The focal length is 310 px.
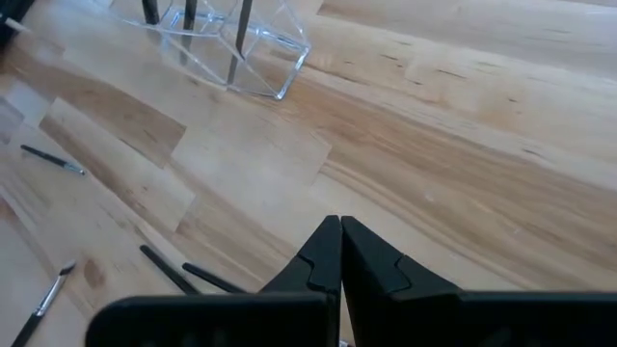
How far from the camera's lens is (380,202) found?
197 millimetres

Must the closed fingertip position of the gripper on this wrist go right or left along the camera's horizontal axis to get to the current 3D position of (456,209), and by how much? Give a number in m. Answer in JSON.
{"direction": "right", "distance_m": 0.071}

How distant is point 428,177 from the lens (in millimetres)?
190

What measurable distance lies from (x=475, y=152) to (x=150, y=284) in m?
0.25

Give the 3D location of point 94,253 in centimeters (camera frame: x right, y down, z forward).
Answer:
(-19.7, 7.3, 27.9)

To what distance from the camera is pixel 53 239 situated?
306 millimetres

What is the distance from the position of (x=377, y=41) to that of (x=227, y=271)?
0.20 metres

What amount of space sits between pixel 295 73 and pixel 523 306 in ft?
0.79

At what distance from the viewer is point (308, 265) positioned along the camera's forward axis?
2.70 inches

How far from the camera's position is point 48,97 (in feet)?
1.27

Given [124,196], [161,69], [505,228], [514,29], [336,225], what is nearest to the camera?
[336,225]

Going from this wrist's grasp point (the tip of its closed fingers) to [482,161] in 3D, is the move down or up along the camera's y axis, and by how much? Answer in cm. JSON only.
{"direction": "up", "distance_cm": 2.5}

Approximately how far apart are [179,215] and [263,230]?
0.08m

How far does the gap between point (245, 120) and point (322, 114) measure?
68 millimetres

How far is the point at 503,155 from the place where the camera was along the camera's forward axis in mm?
178

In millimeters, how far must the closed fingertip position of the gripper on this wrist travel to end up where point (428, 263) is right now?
93

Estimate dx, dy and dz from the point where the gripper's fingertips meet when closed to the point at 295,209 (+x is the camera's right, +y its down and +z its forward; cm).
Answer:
(-2.3, 0.7, 10.8)

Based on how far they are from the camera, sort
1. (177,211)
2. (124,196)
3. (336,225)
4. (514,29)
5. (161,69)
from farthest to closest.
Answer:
1. (161,69)
2. (124,196)
3. (177,211)
4. (514,29)
5. (336,225)

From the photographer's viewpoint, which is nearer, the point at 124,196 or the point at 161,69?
the point at 124,196

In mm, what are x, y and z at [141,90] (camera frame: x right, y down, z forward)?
(-178, -86, 321)

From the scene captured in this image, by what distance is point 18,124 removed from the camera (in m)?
0.40

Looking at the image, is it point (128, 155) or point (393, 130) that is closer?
point (393, 130)

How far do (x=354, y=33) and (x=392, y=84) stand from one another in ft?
0.19

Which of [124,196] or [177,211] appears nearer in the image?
[177,211]

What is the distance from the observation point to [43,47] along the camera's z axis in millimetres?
431

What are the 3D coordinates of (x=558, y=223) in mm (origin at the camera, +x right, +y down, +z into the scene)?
(126, 26, 159)

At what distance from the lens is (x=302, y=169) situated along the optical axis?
0.22 m
